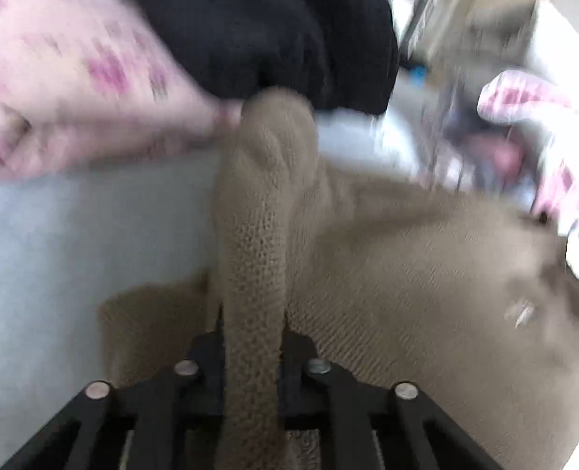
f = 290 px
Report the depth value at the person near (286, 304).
Person not found.
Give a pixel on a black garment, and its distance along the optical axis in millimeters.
(262, 23), 211 mm
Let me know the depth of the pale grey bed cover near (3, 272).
Approx. 124 mm.
